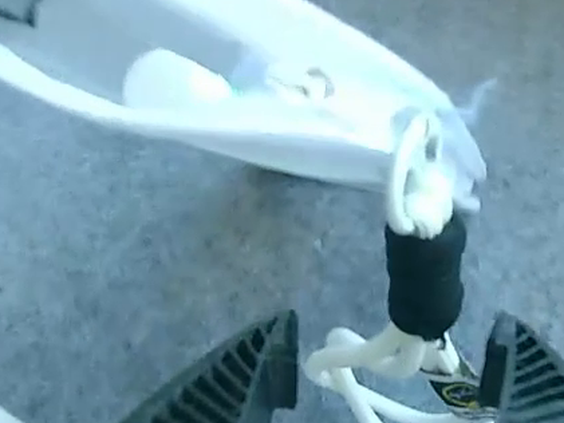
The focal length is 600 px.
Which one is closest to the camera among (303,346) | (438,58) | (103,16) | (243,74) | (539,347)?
(539,347)

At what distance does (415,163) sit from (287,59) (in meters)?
0.033

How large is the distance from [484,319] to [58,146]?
275mm

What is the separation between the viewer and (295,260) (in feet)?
0.923

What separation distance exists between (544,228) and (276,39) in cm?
18.7

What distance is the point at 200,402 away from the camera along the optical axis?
9.9 centimetres

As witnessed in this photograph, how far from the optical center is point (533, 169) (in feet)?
0.943

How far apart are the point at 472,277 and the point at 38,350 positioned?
0.193 m

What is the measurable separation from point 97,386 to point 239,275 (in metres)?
0.075

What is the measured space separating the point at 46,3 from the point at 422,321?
12.2cm

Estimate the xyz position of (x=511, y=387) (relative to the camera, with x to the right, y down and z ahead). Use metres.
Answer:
(0.039, 0.030, 0.099)

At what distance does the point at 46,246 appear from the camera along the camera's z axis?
325 mm

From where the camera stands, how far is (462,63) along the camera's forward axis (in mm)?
357

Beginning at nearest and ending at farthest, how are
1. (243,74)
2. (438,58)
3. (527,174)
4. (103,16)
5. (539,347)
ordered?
1. (539,347)
2. (243,74)
3. (103,16)
4. (527,174)
5. (438,58)

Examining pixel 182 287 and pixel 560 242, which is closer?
pixel 560 242

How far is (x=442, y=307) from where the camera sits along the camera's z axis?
0.448 feet

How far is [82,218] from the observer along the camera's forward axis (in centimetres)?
33.4

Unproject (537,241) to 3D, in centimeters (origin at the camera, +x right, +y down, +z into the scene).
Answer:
(11.3, 1.3, 25.8)

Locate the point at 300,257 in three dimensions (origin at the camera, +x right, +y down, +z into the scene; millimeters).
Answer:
(9, 22, 282)

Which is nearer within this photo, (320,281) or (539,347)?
(539,347)

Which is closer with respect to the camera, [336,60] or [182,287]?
[336,60]

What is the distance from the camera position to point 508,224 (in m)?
0.268

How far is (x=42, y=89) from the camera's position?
0.132m
